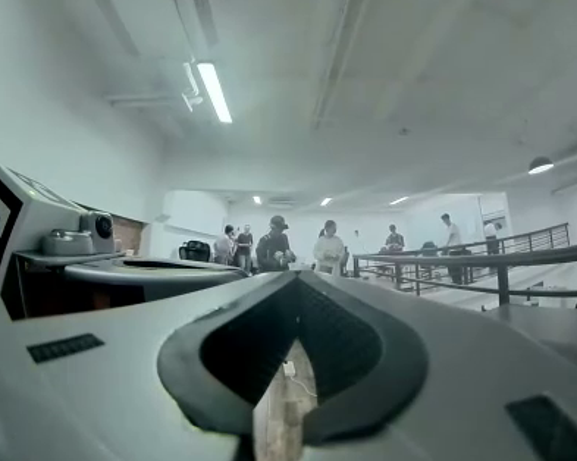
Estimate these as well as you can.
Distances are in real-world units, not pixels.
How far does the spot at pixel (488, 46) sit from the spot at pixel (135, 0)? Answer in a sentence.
Measured in 3D, the distance from the spot at pixel (135, 0) to the spot at pixel (488, 46) is 418.0 cm.
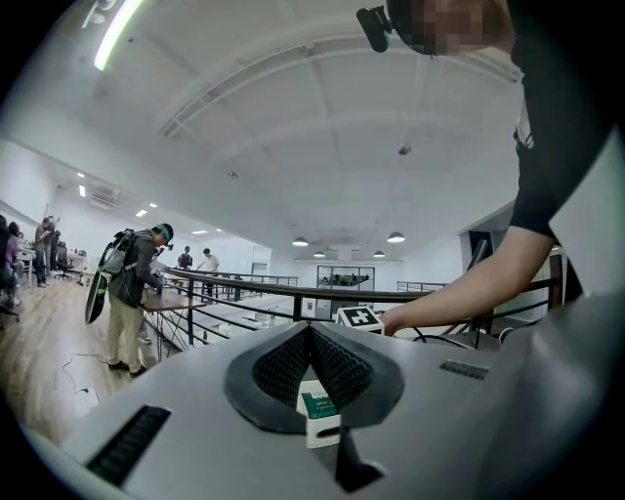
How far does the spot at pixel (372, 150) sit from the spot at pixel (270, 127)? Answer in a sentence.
Measured in 3D, the distance from the spot at pixel (270, 127) to the spot at pixel (372, 150) is 203.0 cm.
